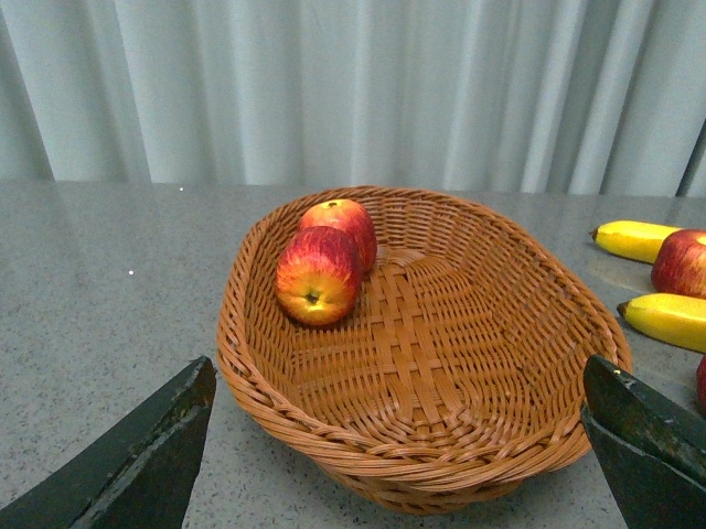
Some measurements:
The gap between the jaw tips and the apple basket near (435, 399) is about 18.8 cm.
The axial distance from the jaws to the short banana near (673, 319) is 20.0 cm.
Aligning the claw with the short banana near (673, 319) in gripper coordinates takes 24.4 cm right and 13.4 cm down.
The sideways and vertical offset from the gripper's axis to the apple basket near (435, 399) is 4.3 cm right and 13.8 cm down.
